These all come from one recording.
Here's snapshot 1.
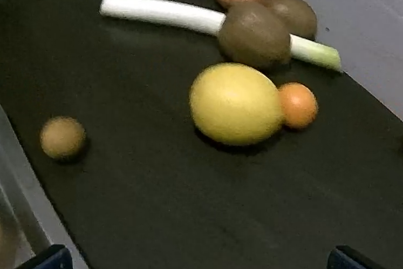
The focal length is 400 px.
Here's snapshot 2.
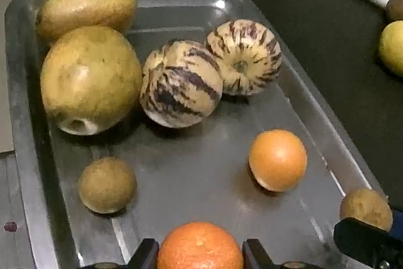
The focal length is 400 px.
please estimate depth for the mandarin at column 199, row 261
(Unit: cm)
14.2 centimeters
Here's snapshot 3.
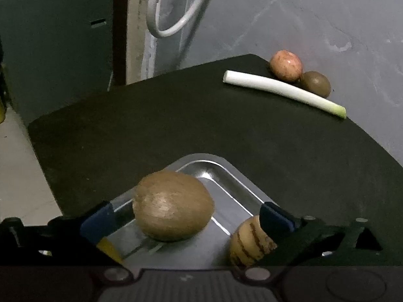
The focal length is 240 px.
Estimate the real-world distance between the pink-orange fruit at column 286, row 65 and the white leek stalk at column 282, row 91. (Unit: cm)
7.2 centimeters
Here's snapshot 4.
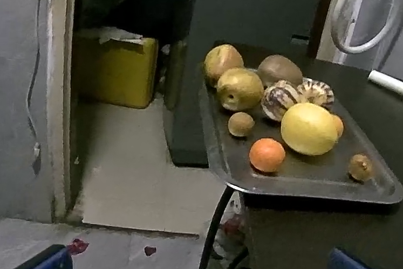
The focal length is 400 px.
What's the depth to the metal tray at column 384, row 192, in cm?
38.3 centimeters
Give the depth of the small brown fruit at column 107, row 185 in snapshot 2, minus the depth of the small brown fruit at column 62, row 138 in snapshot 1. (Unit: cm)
-5.0 centimeters
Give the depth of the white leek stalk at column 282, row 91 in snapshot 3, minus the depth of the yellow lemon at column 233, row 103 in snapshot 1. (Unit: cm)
12.9 centimeters
